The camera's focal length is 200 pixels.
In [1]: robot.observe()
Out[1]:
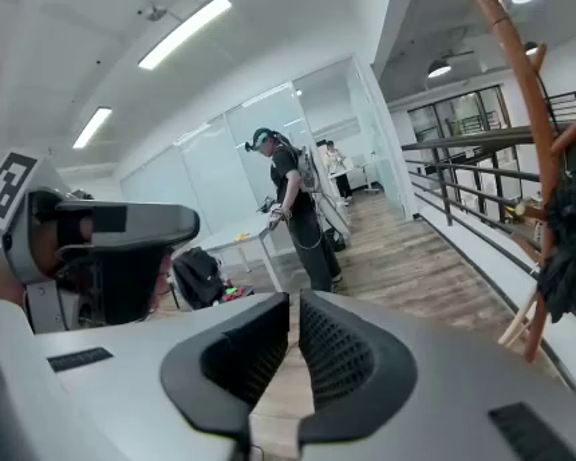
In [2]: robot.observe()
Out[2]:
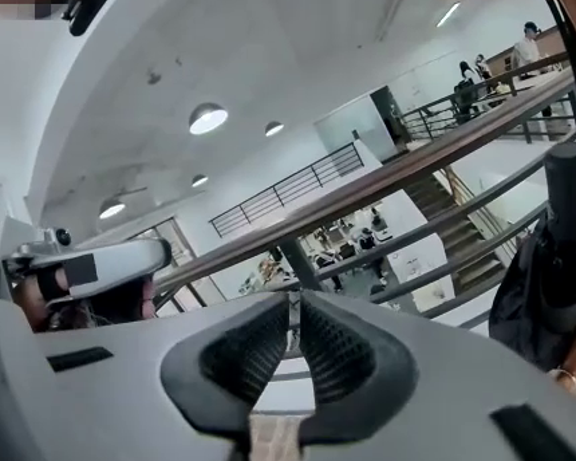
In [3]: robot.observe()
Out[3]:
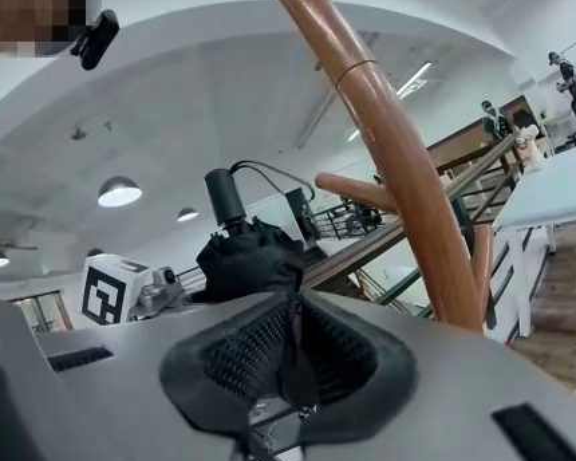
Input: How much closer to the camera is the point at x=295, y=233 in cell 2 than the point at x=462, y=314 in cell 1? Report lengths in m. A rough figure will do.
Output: 0.5 m
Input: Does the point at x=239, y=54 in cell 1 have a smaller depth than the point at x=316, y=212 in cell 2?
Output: No
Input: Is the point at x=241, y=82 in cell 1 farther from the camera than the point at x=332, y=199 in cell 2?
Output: Yes
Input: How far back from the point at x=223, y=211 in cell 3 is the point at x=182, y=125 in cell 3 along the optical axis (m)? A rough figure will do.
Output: 3.3 m
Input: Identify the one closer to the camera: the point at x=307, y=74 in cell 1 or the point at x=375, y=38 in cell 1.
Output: The point at x=375, y=38 in cell 1
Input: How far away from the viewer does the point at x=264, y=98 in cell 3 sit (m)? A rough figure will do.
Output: 3.7 m
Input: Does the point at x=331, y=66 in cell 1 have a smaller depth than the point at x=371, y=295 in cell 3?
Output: Yes
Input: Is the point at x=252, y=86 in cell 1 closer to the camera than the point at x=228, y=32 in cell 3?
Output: No
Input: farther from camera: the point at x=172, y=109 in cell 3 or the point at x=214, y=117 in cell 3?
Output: The point at x=214, y=117 in cell 3
